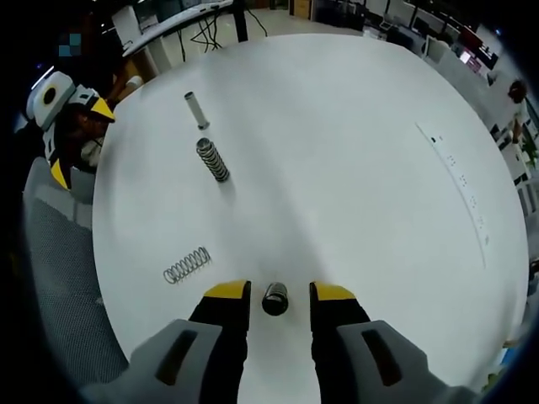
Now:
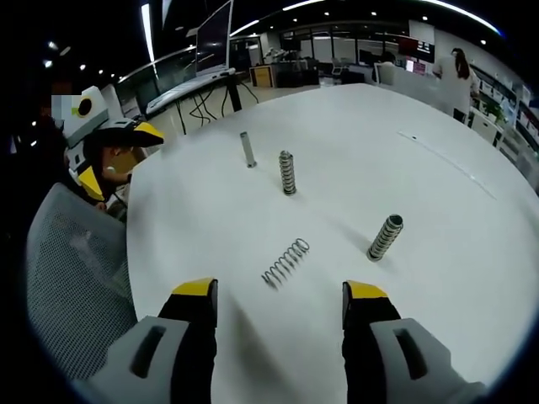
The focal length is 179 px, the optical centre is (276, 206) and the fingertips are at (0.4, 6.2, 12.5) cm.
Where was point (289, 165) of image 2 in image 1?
[211, 154]
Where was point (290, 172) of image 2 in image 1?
[216, 160]
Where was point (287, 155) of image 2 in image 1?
[207, 143]
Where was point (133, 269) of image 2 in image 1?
[96, 229]
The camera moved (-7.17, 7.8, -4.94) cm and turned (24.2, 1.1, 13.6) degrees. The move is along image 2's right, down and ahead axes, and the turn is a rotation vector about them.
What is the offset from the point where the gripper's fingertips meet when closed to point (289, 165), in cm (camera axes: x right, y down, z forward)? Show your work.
In image 1: (211, 154)
Lens distortion: small
Without the rotation = (211, 154) rotated by (-24.2, -1.1, -13.6) degrees = (207, 247)
Parallax in x = 207 − 289 = -82 px
Pixels from centre = 207 − 276 = -69 px
Depth = (focal length × move right − pixels from centre × move ahead) / parallax = (179 × (-7.17) − (-69) × (-4.94)) / (-82) = (-1283.43 − 340.86) / (-82) = -1624.29 / (-82) = 19.8 cm
Right of the camera = (x − centre x) × depth / focal length = (289 − 276) × 19.8 / 179 = 1.4 cm
Down from the camera = (y − centre y) × depth / focal length = (165 − 206) × 19.8 / 179 = -4.5 cm
From the fingertips = (right, down, depth) − fingertips = (1.4, -4.5, 19.8) − (0.4, 6.2, 12.5) = (1.0, -10.7, 7.3) cm
Between the fingers? no
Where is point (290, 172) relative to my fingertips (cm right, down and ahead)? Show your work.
In image 1: (216, 160)
Lens distortion: small
Without the rotation = (216, 160) rotated by (-24.2, -1.1, -13.6) degrees = (212, 252)
Parallax in y = 252 − 172 = 80 px
Pixels from centre = 252 − 206 = 46 px
Depth = (focal length × move down − pixels from centre × move ahead) / parallax = (179 × 7.8 − 46 × (-4.94)) / 80 = (1396.2 − (-227.24)) / 80 = 1623.44 / 80 = 20.3 cm
Right of the camera = (x − centre x) × depth / focal length = (290 − 276) × 20.3 / 179 = 1.6 cm
Down from the camera = (y − centre y) × depth / focal length = (172 − 206) × 20.3 / 179 = -3.9 cm
From the fingertips = (right, down, depth) − fingertips = (1.6, -3.9, 20.3) − (0.4, 6.2, 12.5) = (1.2, -10.1, 7.8) cm
Between the fingers? no
